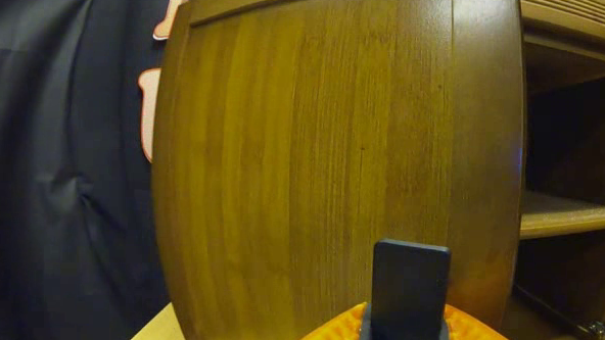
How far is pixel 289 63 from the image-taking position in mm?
146

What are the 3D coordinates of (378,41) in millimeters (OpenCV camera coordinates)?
(30, -62, 126)

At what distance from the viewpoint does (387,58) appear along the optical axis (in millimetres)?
124

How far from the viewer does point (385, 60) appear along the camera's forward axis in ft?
0.409

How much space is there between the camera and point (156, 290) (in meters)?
0.837

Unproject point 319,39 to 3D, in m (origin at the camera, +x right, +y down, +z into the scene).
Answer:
(0.005, -0.067, 0.138)

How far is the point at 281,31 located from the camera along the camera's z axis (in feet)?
0.478

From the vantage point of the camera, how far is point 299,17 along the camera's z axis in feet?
0.463

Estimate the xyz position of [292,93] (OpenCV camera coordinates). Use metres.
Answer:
(-0.005, -0.039, 0.146)

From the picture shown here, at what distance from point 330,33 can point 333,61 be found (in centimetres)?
1.6

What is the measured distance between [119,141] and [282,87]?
2.556ft

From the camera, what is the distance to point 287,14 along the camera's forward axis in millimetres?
144

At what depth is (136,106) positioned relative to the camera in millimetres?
753

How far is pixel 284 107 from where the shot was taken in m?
0.148
